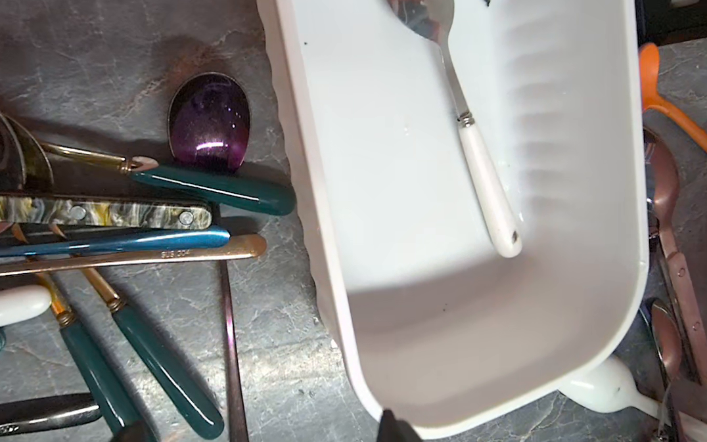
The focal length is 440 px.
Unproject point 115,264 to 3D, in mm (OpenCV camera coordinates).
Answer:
(-109, 19, 187)

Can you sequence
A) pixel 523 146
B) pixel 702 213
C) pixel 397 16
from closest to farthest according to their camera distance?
pixel 397 16 → pixel 523 146 → pixel 702 213

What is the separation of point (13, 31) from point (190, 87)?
0.268 feet

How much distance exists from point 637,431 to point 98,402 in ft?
1.25

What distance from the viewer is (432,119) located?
261 millimetres

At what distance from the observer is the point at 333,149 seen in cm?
23.7

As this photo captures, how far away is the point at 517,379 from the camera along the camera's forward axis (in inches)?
9.66

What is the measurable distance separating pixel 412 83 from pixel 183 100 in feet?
0.42

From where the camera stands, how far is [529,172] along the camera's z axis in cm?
28.7

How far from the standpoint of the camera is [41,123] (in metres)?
0.17

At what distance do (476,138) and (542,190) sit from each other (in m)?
0.05

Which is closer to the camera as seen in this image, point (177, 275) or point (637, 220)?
point (177, 275)

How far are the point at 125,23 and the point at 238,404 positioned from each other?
0.618ft

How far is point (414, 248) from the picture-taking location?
0.885ft

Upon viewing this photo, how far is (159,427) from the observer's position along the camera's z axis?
0.22 metres

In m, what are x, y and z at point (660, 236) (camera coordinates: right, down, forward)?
(0.200, 0.007, 0.346)

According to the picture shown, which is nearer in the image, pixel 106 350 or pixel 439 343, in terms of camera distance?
pixel 106 350

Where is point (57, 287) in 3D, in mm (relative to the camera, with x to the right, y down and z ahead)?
(-140, 30, 188)

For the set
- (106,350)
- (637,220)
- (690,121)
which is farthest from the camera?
(690,121)

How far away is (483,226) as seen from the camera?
0.945 feet

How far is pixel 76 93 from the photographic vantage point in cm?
17.8

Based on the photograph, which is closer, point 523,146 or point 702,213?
point 523,146

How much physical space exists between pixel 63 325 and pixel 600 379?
1.077 feet
